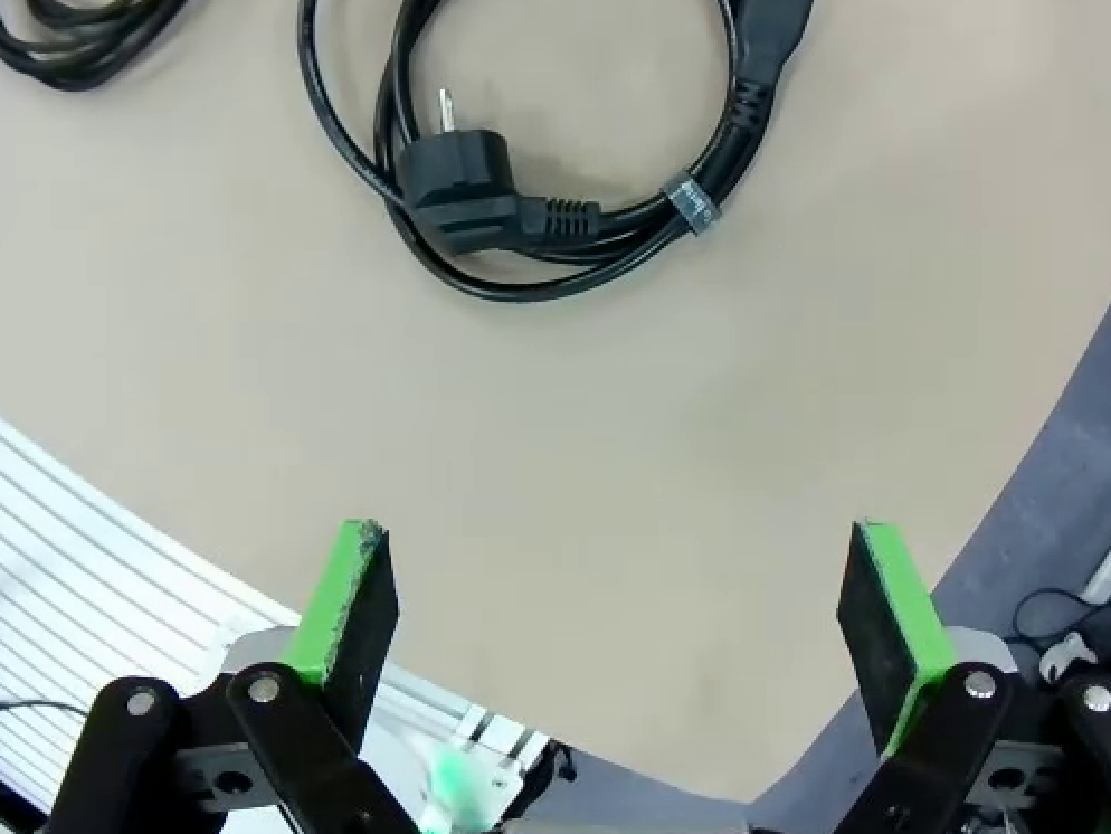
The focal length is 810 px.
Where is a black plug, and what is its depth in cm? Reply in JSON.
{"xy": [466, 204], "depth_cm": 25.6}
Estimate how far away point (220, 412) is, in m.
0.315
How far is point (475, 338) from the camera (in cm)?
30.2
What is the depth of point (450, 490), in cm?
31.6
